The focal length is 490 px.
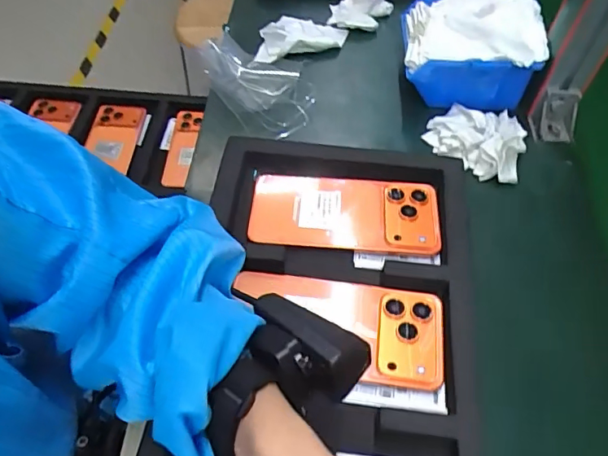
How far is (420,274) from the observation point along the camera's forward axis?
39.0 cm

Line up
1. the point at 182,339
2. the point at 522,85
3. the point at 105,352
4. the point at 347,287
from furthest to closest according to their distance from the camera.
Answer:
the point at 522,85 → the point at 347,287 → the point at 105,352 → the point at 182,339

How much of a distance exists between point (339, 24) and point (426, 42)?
0.138 meters

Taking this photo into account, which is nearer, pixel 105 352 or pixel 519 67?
pixel 105 352

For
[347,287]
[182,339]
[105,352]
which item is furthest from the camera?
[347,287]

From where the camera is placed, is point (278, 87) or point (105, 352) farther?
point (278, 87)

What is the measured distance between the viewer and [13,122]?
296 millimetres

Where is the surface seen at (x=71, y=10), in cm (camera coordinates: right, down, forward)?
(-66.4, -62.2, 140.7)

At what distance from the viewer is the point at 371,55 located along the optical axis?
1.955 ft

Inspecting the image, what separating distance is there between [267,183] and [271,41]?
0.225 metres

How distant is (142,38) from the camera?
181.1cm

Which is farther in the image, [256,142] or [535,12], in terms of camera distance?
[535,12]

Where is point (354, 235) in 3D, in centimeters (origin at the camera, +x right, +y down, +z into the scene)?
(4.3, 0.7, 41.8)

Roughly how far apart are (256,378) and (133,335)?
0.075 meters

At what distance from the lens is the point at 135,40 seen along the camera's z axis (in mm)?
1808

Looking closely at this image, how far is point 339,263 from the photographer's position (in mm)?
412

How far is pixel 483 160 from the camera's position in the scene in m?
0.477

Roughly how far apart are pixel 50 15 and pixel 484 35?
4.423 ft

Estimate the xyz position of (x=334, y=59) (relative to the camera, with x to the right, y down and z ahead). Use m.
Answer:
(0.037, -0.199, 0.583)

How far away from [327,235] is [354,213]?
0.033m

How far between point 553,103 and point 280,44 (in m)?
0.303

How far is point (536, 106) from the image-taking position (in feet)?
1.717

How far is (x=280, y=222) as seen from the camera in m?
0.424
